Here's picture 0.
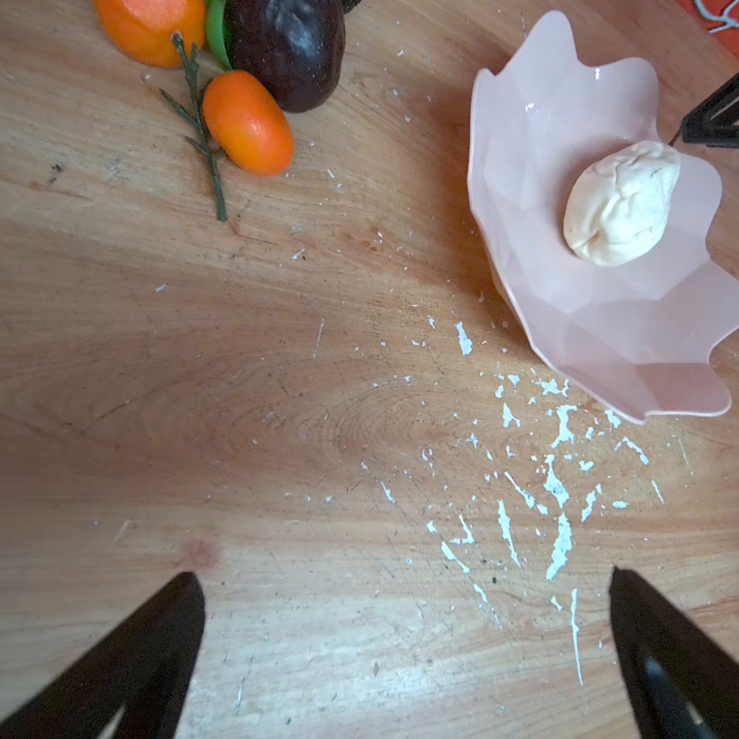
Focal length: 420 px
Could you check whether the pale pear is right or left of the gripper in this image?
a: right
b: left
a
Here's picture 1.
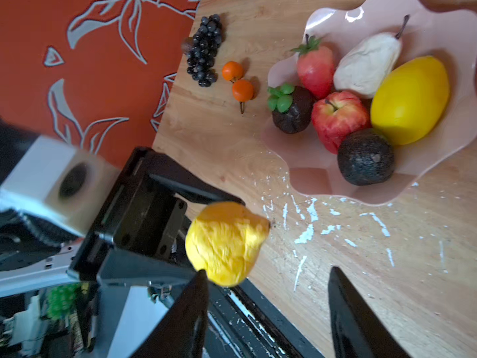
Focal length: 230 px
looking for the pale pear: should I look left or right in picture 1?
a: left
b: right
b
